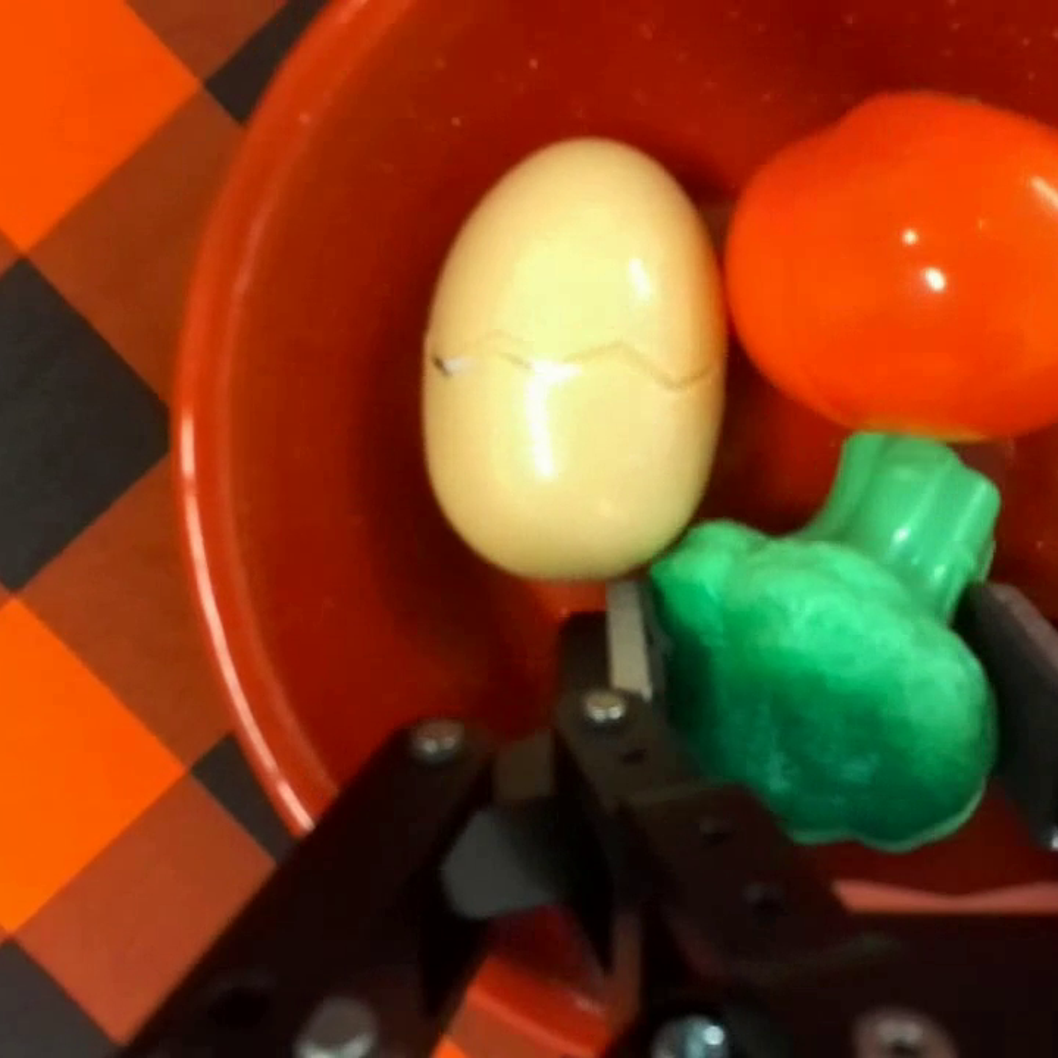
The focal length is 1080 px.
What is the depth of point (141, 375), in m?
0.19
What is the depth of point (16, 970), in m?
0.20
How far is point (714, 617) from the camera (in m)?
0.15
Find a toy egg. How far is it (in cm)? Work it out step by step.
Pixel: (578, 366)
Edges: (573, 140), (573, 581)
Apparent size = 581 - 140 = 441 px
Real size ~ 6.3 cm
Depth = focal length * real size / apparent size = 1080 * 6.3 / 441 = 15.4 cm
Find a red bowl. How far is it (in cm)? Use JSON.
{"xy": [213, 441], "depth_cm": 14.6}
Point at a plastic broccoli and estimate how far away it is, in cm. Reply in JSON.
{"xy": [826, 691], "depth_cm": 14.4}
